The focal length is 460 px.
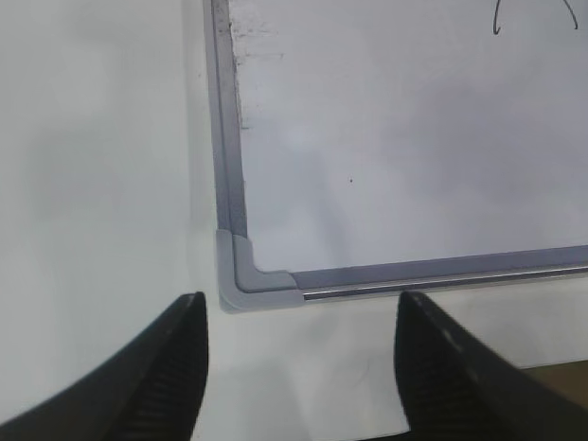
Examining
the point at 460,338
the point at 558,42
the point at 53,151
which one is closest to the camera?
the point at 460,338

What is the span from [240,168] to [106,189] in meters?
0.083

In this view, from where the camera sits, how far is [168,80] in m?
0.308

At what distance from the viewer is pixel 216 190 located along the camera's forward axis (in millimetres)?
282

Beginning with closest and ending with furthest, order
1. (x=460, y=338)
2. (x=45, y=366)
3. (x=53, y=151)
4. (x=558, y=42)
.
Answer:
(x=460, y=338)
(x=45, y=366)
(x=53, y=151)
(x=558, y=42)

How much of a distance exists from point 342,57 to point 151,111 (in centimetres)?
13.2

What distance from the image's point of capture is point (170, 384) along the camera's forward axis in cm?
9.1

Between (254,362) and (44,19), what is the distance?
26.8 cm

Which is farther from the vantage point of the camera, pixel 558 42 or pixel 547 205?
pixel 558 42

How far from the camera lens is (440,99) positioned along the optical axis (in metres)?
0.307

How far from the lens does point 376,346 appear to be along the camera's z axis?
0.888ft

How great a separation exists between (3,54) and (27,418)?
31.7cm

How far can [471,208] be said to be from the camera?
0.945 feet

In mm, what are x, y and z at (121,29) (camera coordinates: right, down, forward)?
(-118, -131, 316)

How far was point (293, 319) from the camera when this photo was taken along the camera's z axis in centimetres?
27.1

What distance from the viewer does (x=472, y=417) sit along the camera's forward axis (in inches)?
2.96

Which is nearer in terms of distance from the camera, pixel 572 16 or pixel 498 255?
pixel 498 255

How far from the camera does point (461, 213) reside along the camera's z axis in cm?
28.7

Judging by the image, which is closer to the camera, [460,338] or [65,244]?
[460,338]

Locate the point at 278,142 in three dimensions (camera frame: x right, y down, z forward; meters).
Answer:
(-0.010, -0.049, 0.292)

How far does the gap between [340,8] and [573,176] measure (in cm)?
19.0

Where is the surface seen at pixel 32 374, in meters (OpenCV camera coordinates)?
(-0.142, 0.083, 0.258)

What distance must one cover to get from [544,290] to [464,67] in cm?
15.3
